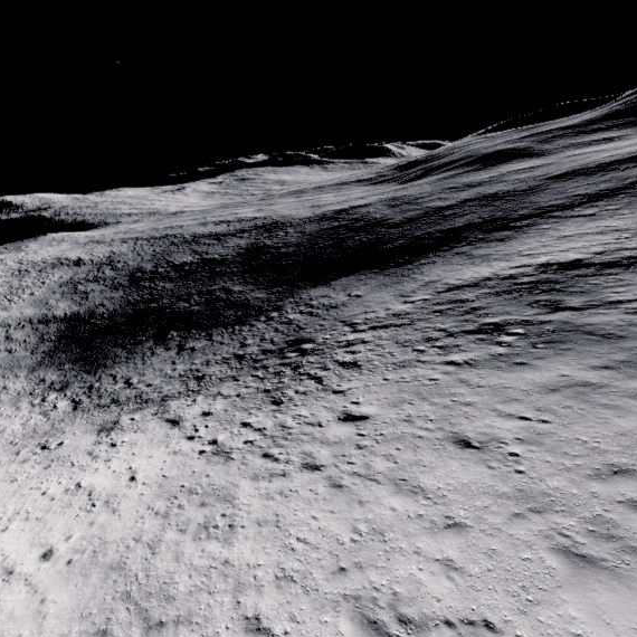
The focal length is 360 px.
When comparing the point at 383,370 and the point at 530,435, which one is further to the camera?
the point at 383,370

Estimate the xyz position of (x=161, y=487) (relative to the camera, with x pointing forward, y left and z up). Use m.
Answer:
(13.99, 6.14, -6.63)

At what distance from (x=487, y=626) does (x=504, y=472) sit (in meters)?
4.06

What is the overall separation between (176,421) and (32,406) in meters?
22.2

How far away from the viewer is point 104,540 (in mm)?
11463

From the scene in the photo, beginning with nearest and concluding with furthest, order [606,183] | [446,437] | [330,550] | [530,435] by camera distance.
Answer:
[330,550], [530,435], [446,437], [606,183]

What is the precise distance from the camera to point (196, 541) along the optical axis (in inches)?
403

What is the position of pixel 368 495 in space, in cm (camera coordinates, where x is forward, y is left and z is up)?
(1008, -140, -499)

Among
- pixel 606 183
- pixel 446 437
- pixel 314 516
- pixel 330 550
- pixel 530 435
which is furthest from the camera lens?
pixel 606 183

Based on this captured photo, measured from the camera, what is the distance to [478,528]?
8036 mm

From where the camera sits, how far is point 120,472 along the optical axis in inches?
650

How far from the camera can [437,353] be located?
1810 cm

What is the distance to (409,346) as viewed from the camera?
66.1ft

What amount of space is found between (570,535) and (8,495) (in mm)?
22626

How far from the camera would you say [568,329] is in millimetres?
16112

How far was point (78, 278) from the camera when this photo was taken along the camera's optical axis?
66.5 metres

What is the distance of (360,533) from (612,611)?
4.84 meters

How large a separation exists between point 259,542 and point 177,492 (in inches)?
210

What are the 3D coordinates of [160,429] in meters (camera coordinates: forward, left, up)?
(20.62, 9.12, -6.42)

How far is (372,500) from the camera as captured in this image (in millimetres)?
9849

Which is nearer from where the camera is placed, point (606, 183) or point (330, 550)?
point (330, 550)

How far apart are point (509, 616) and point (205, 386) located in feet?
75.5

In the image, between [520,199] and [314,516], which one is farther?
[520,199]
